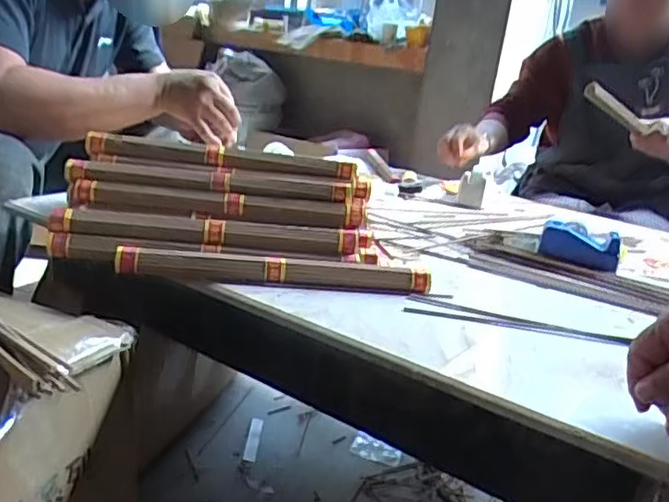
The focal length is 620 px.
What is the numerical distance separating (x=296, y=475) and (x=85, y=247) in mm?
560

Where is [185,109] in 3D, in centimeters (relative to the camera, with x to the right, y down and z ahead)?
(-23.5, -22.4, 97.8)

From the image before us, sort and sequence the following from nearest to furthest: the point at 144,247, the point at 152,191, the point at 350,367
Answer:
the point at 350,367, the point at 144,247, the point at 152,191

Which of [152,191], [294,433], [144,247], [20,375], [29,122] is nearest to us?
[20,375]

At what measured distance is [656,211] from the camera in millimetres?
1253

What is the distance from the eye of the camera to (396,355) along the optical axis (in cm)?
51.7

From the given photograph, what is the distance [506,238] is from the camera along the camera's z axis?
83.0 centimetres

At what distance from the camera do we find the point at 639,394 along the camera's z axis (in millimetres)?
428

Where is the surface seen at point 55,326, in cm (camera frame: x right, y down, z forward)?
(-25.1, 6.8, 55.6)

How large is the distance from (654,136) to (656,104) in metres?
0.181

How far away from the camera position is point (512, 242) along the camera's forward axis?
82.4 centimetres

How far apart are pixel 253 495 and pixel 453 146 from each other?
2.343ft

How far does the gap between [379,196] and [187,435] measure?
0.527 m

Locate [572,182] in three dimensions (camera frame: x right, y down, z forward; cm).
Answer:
(51.7, -15.0, 134.7)

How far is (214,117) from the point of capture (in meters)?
0.985

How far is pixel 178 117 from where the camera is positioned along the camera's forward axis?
992 mm

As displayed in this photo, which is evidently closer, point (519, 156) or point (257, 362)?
point (257, 362)

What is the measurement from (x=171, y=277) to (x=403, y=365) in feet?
0.838

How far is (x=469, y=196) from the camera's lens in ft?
3.569

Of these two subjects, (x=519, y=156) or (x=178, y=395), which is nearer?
(x=178, y=395)

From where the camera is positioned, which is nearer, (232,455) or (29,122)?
(29,122)

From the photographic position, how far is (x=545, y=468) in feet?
1.589

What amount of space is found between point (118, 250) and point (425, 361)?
12.28 inches
